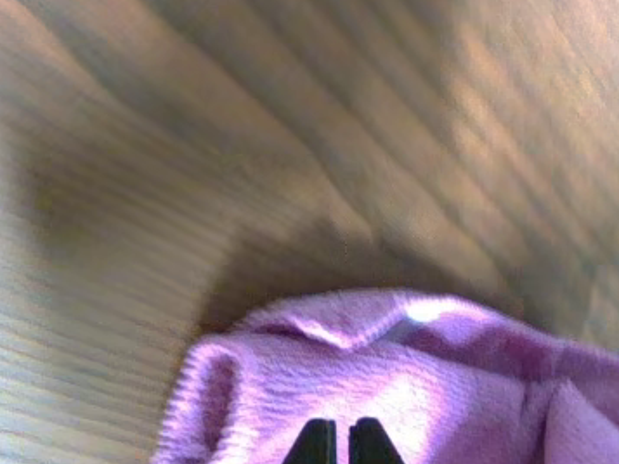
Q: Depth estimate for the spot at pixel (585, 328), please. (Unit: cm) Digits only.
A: 23.3
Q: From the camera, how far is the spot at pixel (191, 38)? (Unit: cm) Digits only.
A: 12.9
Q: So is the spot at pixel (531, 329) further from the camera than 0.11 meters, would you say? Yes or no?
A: Yes
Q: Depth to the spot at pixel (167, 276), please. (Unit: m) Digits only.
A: 0.139
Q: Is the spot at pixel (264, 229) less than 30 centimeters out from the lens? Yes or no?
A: Yes
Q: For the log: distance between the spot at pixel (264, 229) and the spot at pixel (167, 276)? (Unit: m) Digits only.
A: 0.027
